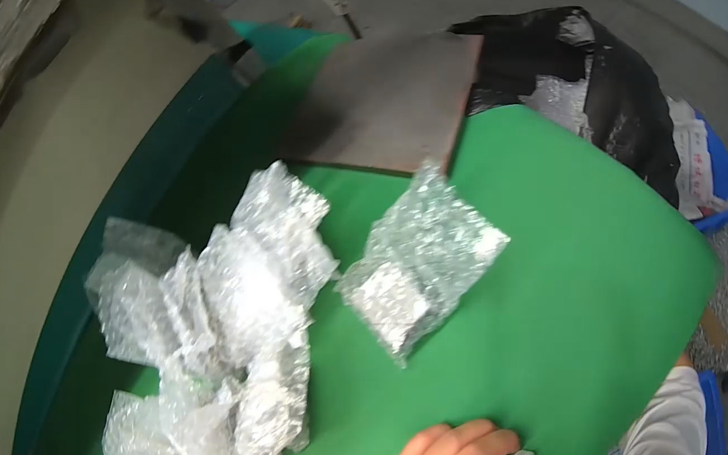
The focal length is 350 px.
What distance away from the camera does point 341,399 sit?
24.8 centimetres

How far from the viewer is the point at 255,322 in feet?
0.80

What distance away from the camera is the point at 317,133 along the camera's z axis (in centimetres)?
36.2

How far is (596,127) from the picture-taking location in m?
0.40

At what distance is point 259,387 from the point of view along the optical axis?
0.19m

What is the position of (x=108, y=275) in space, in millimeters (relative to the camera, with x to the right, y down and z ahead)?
(-214, 34, 229)

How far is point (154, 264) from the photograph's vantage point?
12.29 inches

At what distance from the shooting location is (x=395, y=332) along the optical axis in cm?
23.0

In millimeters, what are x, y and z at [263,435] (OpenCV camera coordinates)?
(-59, 122, 170)

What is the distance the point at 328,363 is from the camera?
0.860 feet

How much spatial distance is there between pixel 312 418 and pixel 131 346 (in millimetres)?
163

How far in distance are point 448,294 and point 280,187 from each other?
140mm

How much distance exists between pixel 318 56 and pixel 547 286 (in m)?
0.40

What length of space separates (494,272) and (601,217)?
0.319 ft

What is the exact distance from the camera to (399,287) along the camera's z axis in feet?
0.81

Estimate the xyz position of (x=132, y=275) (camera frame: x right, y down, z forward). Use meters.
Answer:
(-0.192, 0.035, 0.238)
